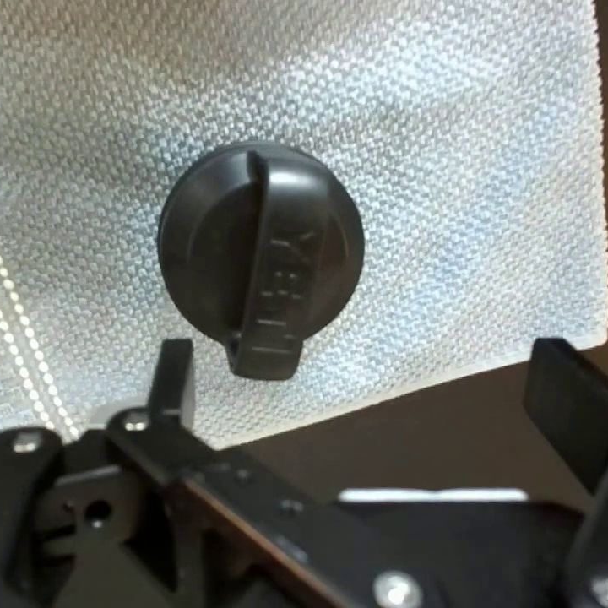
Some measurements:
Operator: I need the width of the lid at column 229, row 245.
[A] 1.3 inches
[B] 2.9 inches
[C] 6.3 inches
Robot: B
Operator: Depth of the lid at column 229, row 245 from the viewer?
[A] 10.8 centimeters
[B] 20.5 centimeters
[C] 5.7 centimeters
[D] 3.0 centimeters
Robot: B
